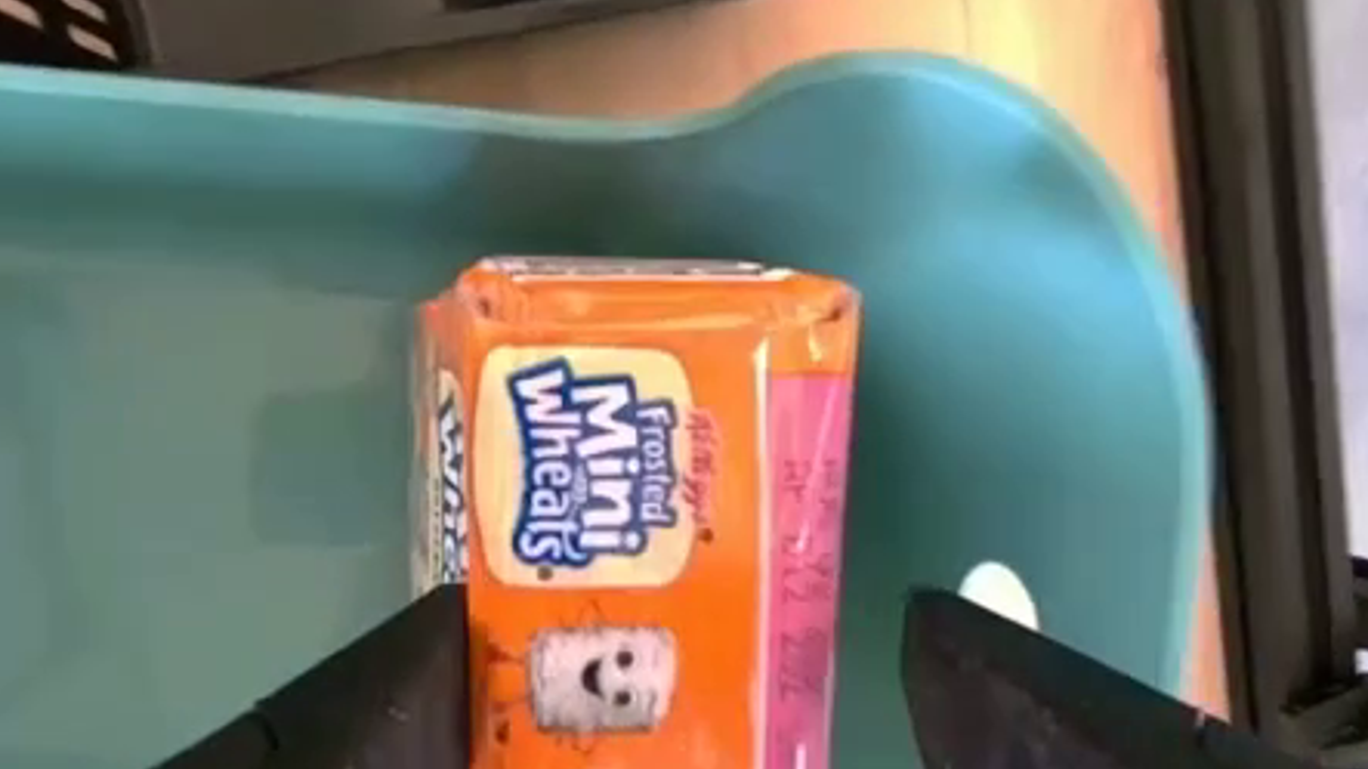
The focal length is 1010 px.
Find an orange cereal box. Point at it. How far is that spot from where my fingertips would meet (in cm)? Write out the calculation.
Where the fingertips would meet: pixel (702, 634), depth ≈ 10.9 cm
Orange cereal box: pixel (628, 384), depth ≈ 9.5 cm
Forward = object depth − fingertip depth = 9.5 − 10.9 = -1.4 cm
Right of the fingertips ≈ -0.8 cm
Down from the fingertips ≈ -2.6 cm
Straight-line distance = √(forward² + right² + down²) = √((-1.4)² + (-0.8)² + (-2.6)²) = 3.1 cm
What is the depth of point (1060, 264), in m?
0.116
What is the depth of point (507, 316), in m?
0.093
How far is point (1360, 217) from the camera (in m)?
1.129
